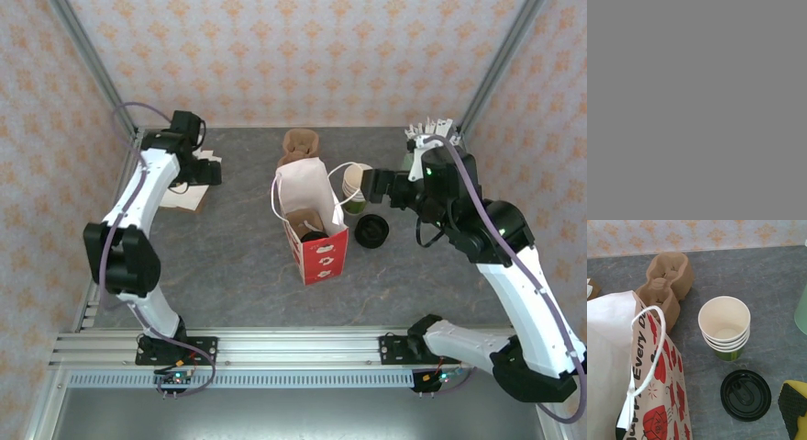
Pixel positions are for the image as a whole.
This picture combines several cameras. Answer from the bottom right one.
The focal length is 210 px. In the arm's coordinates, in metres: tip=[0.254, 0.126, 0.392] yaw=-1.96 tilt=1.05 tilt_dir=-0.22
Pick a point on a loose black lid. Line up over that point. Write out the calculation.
Loose black lid: pixel (745, 394)
Going straight down, the gripper lands at: (729, 431)
Error right in the image: about 0.040 m
Error up in the image: about 0.060 m
Image right, in the arm's axes = (cos(yaw), sin(yaw)) = (cos(-1.96), sin(-1.96)) = (-0.379, -0.925)
Image up, in the arm's axes = (-sin(yaw), cos(yaw)) = (0.925, -0.379)
Move = error right * image right + error up * image up = 0.040 * (-0.379, -0.925) + 0.060 * (0.925, -0.379) = (0.040, -0.060) m
New position = tip + move = (0.254, 0.126) + (0.040, -0.060) = (0.294, 0.066) m
Length of the move = sqrt(0.040^2 + (-0.060)^2) = 0.072 m
Already lined up (within 0.02 m)? 0.072 >= 0.02, so no
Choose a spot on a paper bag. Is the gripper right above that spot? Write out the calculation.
Paper bag: pixel (660, 367)
Going straight down, the gripper lands at: (729, 431)
Error right in the image: about -0.082 m
Error up in the image: about 0.078 m
Image right, in the arm's axes = (cos(yaw), sin(yaw)) = (cos(-1.96), sin(-1.96)) = (-0.379, -0.925)
Image up, in the arm's axes = (-sin(yaw), cos(yaw)) = (0.925, -0.379)
Move = error right * image right + error up * image up = -0.082 * (-0.379, -0.925) + 0.078 * (0.925, -0.379) = (0.103, 0.046) m
New position = tip + move = (0.254, 0.126) + (0.103, 0.046) = (0.357, 0.172) m
Length of the move = sqrt(0.103^2 + 0.046^2) = 0.113 m
Lined up (within 0.02 m)? 0.113 >= 0.02, so no
